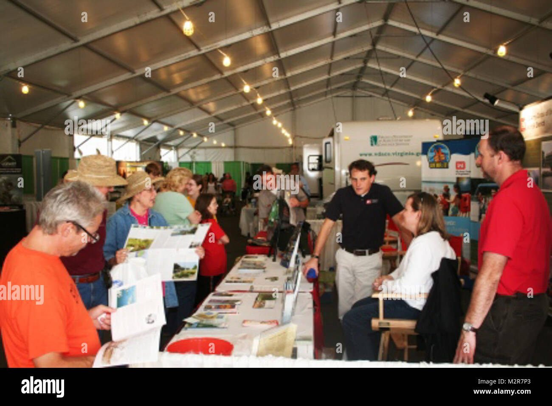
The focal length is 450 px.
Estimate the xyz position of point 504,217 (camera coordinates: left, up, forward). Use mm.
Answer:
(-972, -62, 1924)

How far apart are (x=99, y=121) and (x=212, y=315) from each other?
1341 centimetres

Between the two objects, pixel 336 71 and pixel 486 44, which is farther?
pixel 336 71

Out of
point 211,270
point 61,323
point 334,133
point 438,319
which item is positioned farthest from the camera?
point 334,133

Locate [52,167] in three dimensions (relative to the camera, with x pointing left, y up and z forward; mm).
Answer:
(6138, 968, 12398)

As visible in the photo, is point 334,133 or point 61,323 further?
point 334,133

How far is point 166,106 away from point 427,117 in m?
13.3

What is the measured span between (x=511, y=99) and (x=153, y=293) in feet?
51.1

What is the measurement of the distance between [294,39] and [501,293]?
10922 mm

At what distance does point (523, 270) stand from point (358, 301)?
1.45 metres

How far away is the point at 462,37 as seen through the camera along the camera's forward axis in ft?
36.7

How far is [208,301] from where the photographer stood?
295 centimetres

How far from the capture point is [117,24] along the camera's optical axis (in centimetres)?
793

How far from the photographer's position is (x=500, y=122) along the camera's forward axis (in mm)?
17734

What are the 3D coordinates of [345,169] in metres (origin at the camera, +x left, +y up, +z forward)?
(-1.26, 0.61, 8.16)

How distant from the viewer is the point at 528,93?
13148 millimetres

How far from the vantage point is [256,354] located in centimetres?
163

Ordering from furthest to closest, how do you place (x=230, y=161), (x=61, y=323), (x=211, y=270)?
(x=230, y=161), (x=211, y=270), (x=61, y=323)

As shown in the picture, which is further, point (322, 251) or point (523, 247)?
point (322, 251)

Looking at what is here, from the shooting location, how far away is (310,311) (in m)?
2.75

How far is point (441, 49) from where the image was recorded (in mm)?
12469

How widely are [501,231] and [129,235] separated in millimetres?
1977

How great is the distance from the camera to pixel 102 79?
1066 cm
